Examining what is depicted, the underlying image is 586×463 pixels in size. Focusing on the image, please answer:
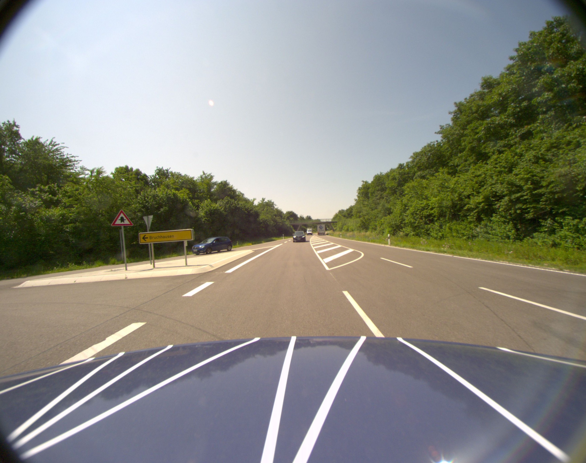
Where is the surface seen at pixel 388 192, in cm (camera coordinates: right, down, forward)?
(2461, -1075, 5344)

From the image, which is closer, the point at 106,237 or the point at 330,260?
the point at 330,260

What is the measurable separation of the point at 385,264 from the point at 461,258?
14.9 ft

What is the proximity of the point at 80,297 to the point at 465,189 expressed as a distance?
24298mm

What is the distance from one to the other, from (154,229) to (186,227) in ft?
15.4

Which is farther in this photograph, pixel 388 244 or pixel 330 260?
pixel 388 244

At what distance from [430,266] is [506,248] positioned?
6.52 meters

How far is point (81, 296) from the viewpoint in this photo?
637 cm

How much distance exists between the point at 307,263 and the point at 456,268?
6.44 m

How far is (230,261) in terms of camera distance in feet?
39.1

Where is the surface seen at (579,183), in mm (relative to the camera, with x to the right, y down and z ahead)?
(13615, -2413, 9828)

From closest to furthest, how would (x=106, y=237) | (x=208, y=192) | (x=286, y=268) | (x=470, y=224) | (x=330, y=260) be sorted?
(x=286, y=268) → (x=330, y=260) → (x=470, y=224) → (x=106, y=237) → (x=208, y=192)

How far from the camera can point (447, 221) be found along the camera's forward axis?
19.0 metres

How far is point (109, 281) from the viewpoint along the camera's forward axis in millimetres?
8244

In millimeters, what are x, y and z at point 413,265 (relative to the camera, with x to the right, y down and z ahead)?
(5385, 1418, 9270)

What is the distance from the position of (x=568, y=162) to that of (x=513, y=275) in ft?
31.2

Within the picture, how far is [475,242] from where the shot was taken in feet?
44.5

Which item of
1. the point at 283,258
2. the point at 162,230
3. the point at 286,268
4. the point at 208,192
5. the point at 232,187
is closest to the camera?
the point at 286,268

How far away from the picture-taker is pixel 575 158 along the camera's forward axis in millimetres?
10288

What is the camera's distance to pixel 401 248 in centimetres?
1696

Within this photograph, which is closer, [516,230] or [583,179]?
[583,179]

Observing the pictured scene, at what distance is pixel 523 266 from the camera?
8538 mm

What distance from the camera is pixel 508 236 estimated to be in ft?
43.5
